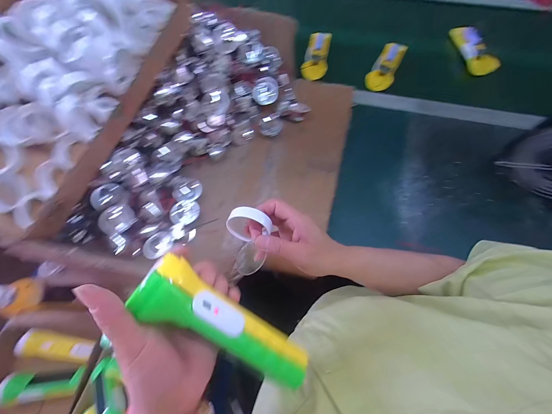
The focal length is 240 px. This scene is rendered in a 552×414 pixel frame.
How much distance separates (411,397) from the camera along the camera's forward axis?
186 millimetres

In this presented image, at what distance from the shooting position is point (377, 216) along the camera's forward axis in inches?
25.61

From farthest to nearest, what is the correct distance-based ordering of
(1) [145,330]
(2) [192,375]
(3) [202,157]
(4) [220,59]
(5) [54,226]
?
(3) [202,157]
(4) [220,59]
(5) [54,226]
(2) [192,375]
(1) [145,330]

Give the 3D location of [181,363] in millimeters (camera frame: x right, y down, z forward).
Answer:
(-74, 123, 186)

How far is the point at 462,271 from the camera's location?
0.277 meters

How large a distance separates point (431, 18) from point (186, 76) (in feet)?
2.354

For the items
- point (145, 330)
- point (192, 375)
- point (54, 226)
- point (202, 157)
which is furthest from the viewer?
point (202, 157)

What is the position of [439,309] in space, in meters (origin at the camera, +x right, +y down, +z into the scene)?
(0.161, 0.101, 0.233)

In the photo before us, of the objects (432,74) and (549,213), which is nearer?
(549,213)

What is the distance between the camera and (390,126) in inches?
20.30

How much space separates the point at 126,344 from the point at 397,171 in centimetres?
54.0

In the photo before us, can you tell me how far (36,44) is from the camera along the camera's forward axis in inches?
12.80

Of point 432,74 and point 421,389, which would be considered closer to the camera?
point 421,389

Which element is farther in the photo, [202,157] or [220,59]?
[202,157]

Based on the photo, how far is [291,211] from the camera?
0.866 feet

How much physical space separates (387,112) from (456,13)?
0.376m

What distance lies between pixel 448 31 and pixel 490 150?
0.390 metres

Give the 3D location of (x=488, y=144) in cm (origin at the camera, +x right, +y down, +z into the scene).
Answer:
(41.4, -12.1, 45.9)

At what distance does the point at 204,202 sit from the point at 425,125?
1.593 ft

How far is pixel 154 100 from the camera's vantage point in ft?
1.302

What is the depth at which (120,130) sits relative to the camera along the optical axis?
364 millimetres

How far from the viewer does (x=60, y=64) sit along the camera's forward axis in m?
0.325

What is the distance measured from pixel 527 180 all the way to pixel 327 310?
46.7 centimetres
